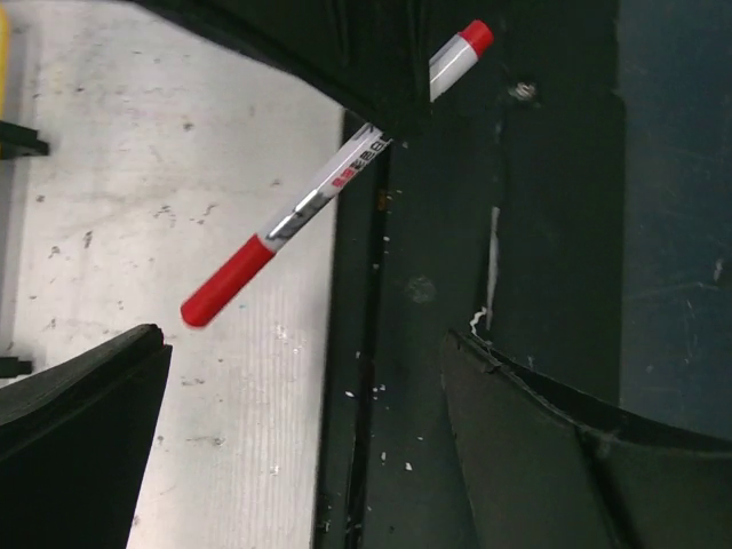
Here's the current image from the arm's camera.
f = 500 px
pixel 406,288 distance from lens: 0.29 metres
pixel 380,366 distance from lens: 0.29 metres
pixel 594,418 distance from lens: 0.08 metres
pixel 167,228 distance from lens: 0.30 metres
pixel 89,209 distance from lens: 0.30 metres
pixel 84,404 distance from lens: 0.09 metres
